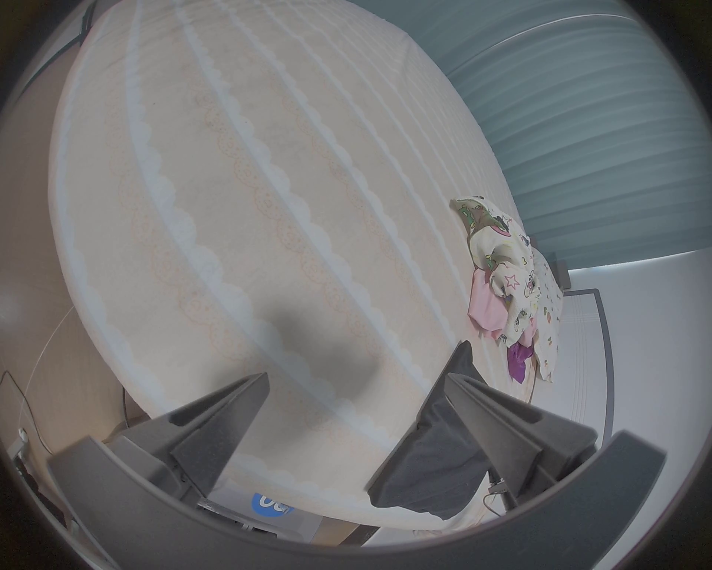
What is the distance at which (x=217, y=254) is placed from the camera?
4.03 inches

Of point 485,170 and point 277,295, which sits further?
point 485,170

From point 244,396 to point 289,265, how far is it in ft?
0.282

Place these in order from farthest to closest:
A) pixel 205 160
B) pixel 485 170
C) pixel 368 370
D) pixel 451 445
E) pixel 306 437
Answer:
pixel 485 170
pixel 451 445
pixel 368 370
pixel 306 437
pixel 205 160

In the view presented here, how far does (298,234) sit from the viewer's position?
13.6cm

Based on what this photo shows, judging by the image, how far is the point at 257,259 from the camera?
0.117m

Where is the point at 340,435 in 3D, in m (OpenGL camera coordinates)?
(-0.011, -0.125, -0.134)

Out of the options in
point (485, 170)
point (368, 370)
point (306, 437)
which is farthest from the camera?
point (485, 170)

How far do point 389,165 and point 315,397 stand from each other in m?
0.251

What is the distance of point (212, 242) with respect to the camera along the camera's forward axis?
0.331ft

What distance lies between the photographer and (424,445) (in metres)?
0.165

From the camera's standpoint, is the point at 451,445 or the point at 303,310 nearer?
the point at 303,310

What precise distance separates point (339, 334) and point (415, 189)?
206mm

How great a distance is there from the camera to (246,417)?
0.068 metres

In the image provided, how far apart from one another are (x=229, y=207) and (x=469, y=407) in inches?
6.78

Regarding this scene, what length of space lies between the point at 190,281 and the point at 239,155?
96mm

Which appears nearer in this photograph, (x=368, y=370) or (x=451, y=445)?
(x=368, y=370)

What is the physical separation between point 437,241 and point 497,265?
5.72 inches

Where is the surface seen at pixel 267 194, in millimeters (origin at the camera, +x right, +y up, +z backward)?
(-63, 65, -124)

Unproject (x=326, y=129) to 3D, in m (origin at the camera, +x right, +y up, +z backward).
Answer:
(-0.028, 0.156, -0.160)

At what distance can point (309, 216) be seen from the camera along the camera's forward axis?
142mm

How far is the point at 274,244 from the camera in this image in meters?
0.125

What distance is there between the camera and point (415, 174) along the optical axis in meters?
0.238
